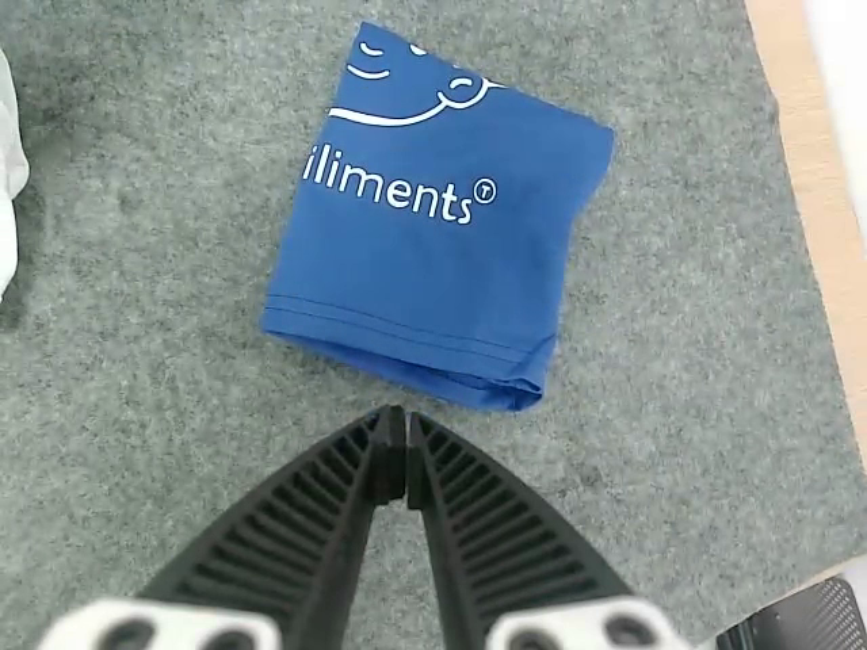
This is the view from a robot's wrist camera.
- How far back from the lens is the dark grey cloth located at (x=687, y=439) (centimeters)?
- That's 34.1 centimeters.
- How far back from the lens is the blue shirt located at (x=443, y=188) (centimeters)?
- That's 28.9 centimeters.
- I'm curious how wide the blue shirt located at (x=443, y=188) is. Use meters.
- Around 0.132 meters, I'd say.
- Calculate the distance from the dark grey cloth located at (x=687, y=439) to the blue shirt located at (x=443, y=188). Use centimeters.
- roughly 19.3 centimeters
